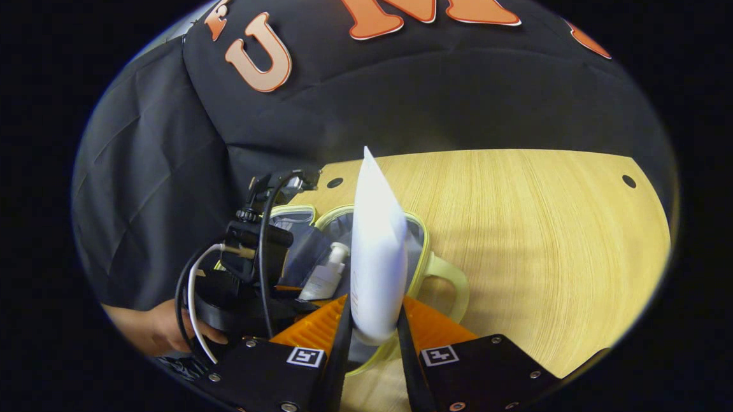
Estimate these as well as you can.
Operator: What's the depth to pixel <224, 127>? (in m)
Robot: 0.52
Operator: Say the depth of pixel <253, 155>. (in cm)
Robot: 60
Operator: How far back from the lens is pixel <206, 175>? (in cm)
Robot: 56
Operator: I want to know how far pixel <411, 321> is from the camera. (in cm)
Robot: 10
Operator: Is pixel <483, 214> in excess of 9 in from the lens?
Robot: yes
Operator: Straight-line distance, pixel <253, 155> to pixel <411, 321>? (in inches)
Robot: 28
